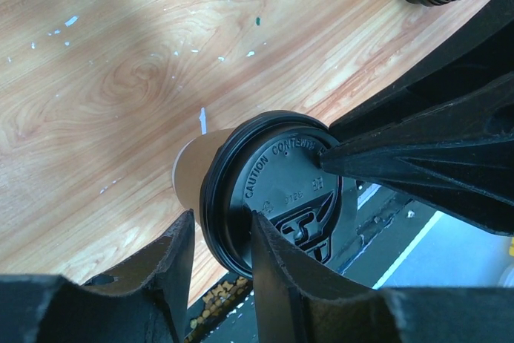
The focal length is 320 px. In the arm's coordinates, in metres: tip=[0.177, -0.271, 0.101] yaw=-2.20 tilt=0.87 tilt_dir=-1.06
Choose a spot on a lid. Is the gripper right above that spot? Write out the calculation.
Lid: at (266, 178)
Spot straight below the gripper: (222, 218)
Offset right in the picture ≈ 0.019 m
Offset up in the picture ≈ 0.019 m
Picture right, in the arm's axes = (cos(yaw), sin(yaw)) = (cos(-2.20), sin(-2.20)) = (-0.589, -0.808)
Picture up, in the arm's axes = (-sin(yaw), cos(yaw)) = (0.808, -0.589)
Move = offset right × picture right + offset up × picture up = 0.019 × (-0.589, -0.808) + 0.019 × (0.808, -0.589) = (0.004, -0.027) m
New position = tip + move = (0.177, -0.271) + (0.004, -0.027) = (0.181, -0.298) m
Length of the move = √(0.004² + (-0.027)²) = 0.027 m
Lined up (within 0.02 m)? 0.027 ≥ 0.02, so no
